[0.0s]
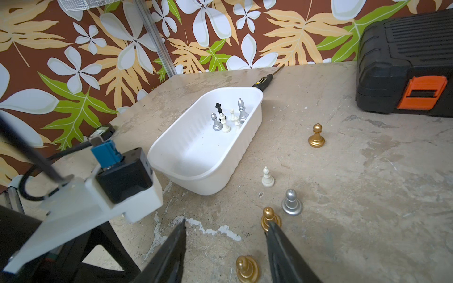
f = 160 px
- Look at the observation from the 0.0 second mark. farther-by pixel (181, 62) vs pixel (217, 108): 17.0 inches
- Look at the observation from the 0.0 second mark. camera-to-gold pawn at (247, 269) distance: 6.6 inches
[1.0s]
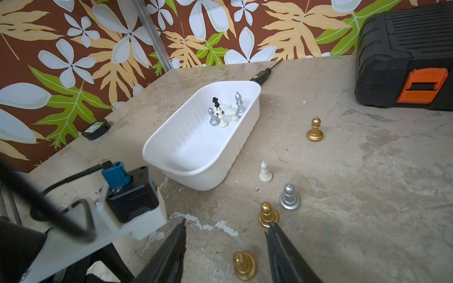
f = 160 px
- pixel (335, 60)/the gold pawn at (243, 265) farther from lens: Pixel (335, 60)
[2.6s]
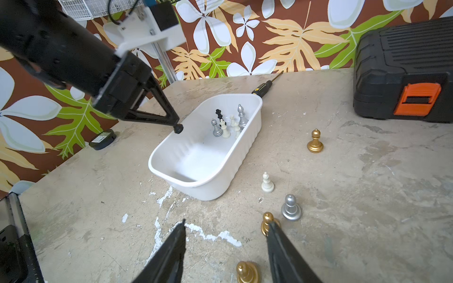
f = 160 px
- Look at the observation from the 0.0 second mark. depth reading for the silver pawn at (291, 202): 8.1 inches
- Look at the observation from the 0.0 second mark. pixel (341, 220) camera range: 7.7 inches
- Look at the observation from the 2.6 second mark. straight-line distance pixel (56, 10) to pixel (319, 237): 13.8 inches
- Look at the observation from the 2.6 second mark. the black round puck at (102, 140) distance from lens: 21.1 inches
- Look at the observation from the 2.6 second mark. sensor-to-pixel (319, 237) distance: 7.6 inches
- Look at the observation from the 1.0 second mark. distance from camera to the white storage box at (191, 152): 13.4 inches
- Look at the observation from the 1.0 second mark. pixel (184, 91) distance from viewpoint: 22.8 inches
